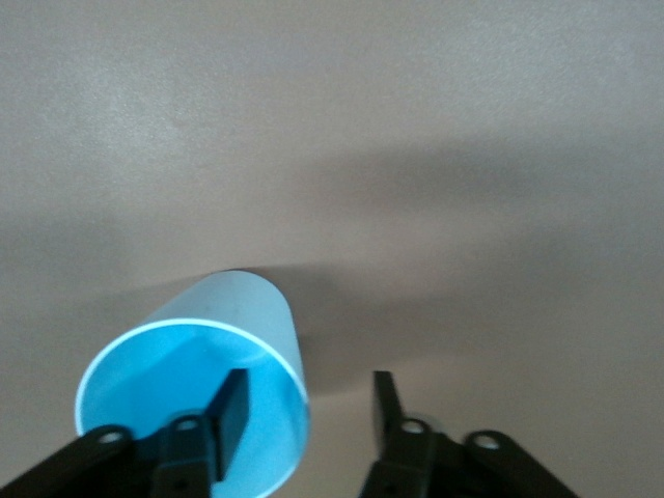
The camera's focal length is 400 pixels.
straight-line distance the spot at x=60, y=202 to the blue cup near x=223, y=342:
10.5cm
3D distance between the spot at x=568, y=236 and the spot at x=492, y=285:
4.7cm
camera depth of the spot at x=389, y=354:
22.4cm
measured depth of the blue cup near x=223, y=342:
21.5cm
